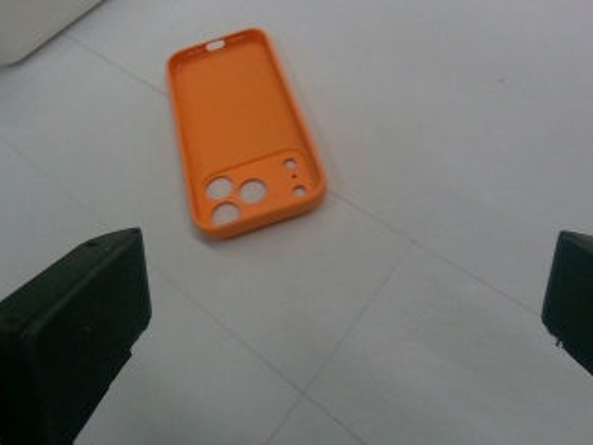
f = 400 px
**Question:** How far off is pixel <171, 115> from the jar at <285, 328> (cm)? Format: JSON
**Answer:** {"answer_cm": null}

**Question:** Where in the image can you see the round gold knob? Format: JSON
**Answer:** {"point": null}

**Question:** Give me the range from the camera to pixel <532, 364>. Use cm. Format: JSON
**Answer:** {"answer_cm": 17.3}

**Question:** Camera distance of pixel <584, 43> (cm)? Format: JSON
**Answer:** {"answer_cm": 24.9}

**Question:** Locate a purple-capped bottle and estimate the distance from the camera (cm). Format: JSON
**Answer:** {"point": null, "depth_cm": null}

**Question:** Give the pixel coordinates of the case. Format: JSON
**Answer:** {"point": [245, 130]}

